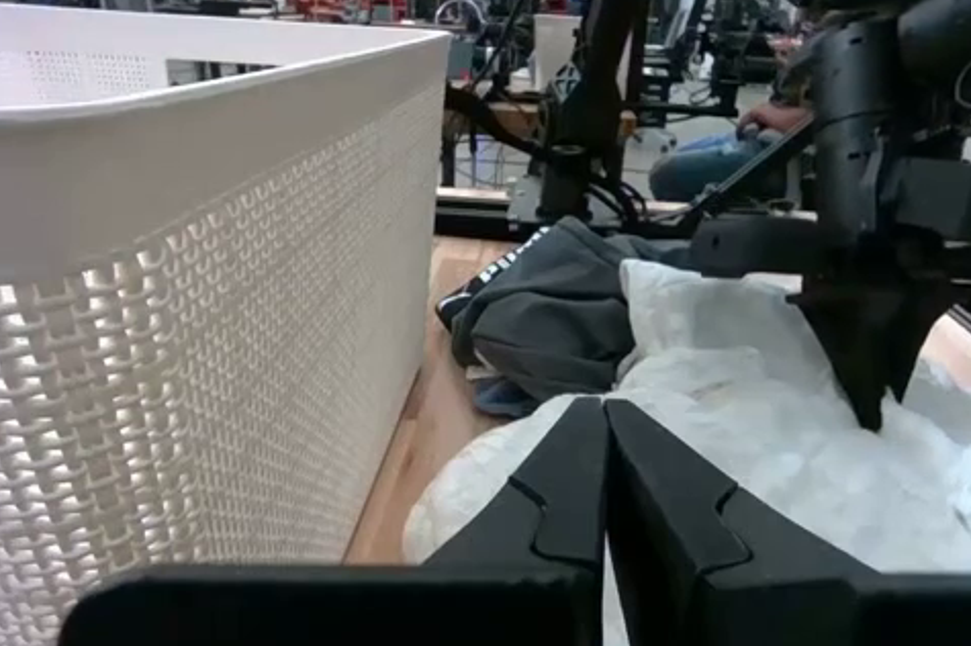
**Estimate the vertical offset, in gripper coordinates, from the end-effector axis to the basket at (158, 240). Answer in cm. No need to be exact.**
3 centimeters up

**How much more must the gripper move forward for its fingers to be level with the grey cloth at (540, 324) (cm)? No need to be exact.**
29 centimeters

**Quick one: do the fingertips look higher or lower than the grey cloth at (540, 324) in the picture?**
lower

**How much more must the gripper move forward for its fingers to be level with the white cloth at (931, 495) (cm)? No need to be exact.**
13 centimeters

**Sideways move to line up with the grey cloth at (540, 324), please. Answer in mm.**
12 millimeters to the left

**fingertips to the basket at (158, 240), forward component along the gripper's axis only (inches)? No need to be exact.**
1 inch

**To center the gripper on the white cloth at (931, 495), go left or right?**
right

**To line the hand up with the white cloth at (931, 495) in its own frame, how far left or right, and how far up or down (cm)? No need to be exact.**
15 centimeters to the right, then 10 centimeters down

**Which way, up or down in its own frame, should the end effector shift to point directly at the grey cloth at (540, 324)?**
down

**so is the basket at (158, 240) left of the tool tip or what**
yep

